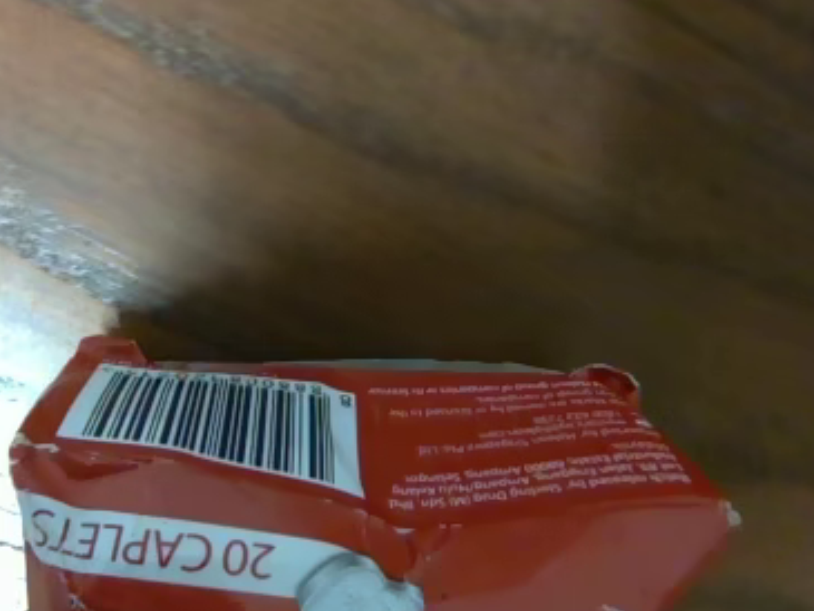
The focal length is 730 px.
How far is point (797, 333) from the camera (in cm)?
9.9
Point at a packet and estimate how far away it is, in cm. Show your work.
Position in the image: (364, 558)
Opposite edges: (27, 559), (708, 559)
Size in the image = 708 - 27 = 681 px
True size ≈ 6.1 cm
Distance = focal length × true size / size in the image = 730 × 6.1 / 681 = 6.5 cm
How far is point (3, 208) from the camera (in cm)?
8.9
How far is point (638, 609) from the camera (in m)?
0.065
